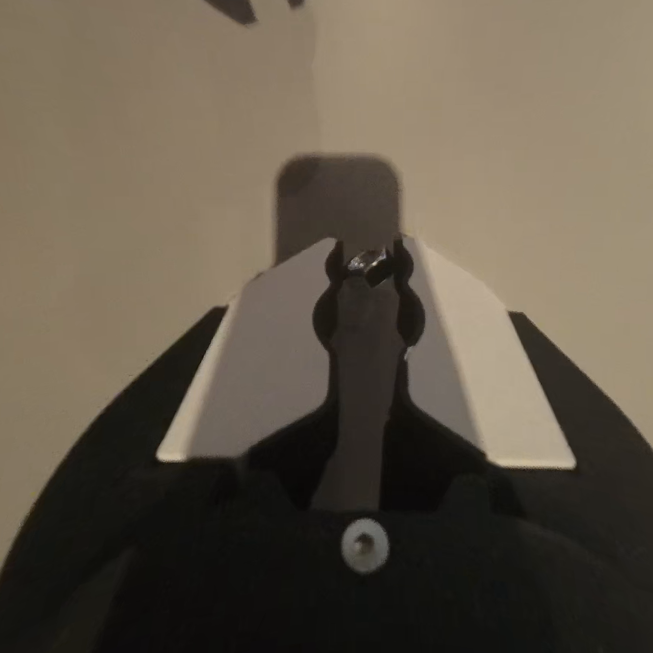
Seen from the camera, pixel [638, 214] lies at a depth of 0.134 m.
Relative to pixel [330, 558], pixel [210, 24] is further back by 0.097 m.
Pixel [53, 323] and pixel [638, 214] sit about 0.226 m from each other.
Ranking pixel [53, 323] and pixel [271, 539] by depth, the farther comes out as pixel [53, 323].
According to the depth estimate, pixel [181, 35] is 0.152 m from the camera.
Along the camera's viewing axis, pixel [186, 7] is 0.151 m out.
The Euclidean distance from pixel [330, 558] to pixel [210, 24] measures 0.185 m.
